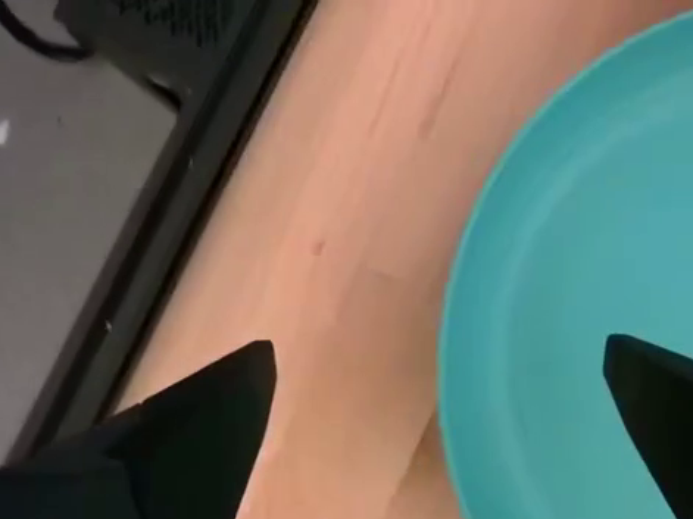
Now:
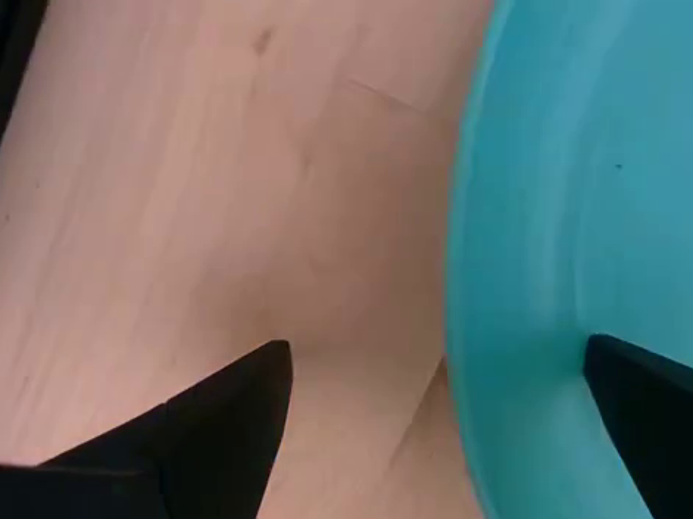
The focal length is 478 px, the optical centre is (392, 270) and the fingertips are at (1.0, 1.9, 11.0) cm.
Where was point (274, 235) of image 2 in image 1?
[317, 358]
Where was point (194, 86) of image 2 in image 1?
[280, 272]
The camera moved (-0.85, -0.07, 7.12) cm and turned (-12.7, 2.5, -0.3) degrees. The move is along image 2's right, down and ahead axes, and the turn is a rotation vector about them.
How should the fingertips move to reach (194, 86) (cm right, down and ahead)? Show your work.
Same point in image 1: (280, 272)
Lens distortion: small
Without the rotation = (280, 272) rotated by (12.7, -2.5, 0.3) degrees = (255, 163)
Parallax in y = 163 - 86 = 77 px
Pixels from centre = 163 - 270 = -107 px
Depth = (focal length * move down - pixels from centre * move ahead) / parallax = (478 * (-0.07) - (-107) * 7.12) / 77 = (-33.46 - (-761.84)) / 77 = 728.38 / 77 = 9.5 cm
Right of the camera = (x - centre x) * depth / focal length = (194 - 392) * 9.5 / 478 = -3.9 cm
Down from the camera = (y - centre y) * depth / focal length = (86 - 270) * 9.5 / 478 = -3.7 cm
Offset = (right, down, depth) - fingertips = (-3.9, -3.7, 9.5) - (1.0, 1.9, 11.0) = (-4.9, -5.6, -1.5) cm
Between the fingers? no
